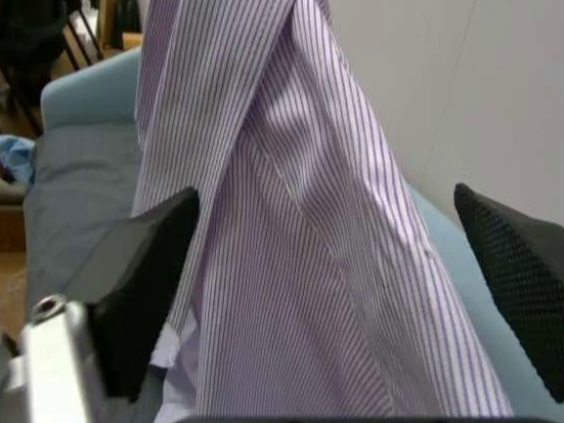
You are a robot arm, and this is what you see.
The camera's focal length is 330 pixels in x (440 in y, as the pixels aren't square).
Question: Please report the distance between the lens and the spot at (x=529, y=79).
Answer: 481 millimetres

Question: For this image, determine the depth of the spot at (x=515, y=182).
Answer: 520 millimetres

Question: Where along the depth axis is the spot at (x=476, y=155), counting from the camera?
Answer: 570 millimetres

Question: Are the camera and the spot at (x=443, y=168) more than 1400 millimetres apart?
Answer: No

Question: What's the camera depth reading for the spot at (x=8, y=221)?
Answer: 1364 millimetres

Question: Range to the spot at (x=555, y=147)?
Answer: 466 millimetres

